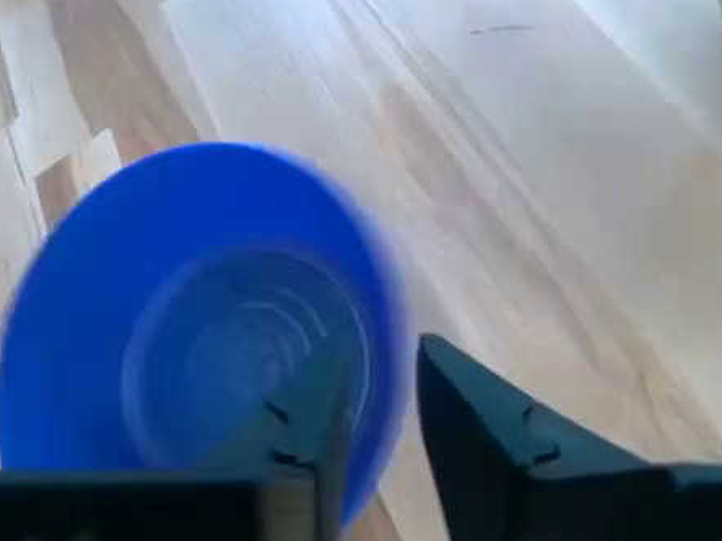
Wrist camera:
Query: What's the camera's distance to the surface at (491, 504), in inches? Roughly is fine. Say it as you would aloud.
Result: Three inches
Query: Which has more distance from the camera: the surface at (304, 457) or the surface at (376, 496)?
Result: The surface at (376, 496)
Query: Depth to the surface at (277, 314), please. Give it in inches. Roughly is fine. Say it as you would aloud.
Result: Seven inches
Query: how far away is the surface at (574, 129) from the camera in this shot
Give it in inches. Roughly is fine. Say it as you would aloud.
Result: Seven inches
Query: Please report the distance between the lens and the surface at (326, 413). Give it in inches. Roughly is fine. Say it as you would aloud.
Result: Three inches
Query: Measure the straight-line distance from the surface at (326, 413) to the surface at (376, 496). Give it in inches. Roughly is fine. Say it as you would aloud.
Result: Four inches
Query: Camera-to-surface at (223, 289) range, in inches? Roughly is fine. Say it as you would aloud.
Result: Seven inches
